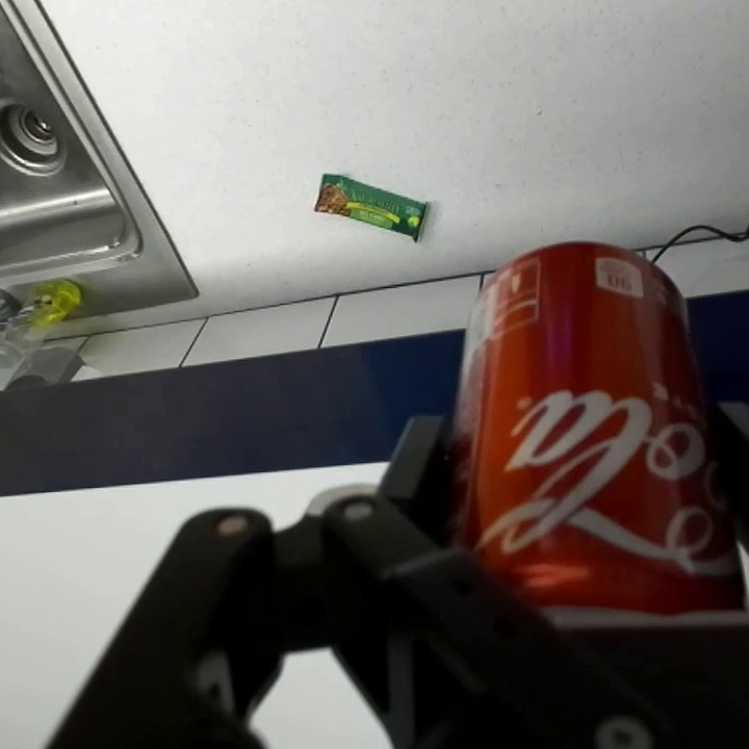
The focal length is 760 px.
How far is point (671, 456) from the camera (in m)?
0.136
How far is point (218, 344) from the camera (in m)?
1.020
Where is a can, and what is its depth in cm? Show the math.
Pixel: (594, 416)
Opposite edges: (454, 440), (709, 424)
Size in pixels = sqrt((709 - 454)^2 + (440 - 424)^2) = 256 px
Actual size ≈ 5.1 cm
Distance from the camera = focal length * actual size / size in pixels = 760 * 5.1 / 256 = 15.1 cm
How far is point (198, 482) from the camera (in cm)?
28.5
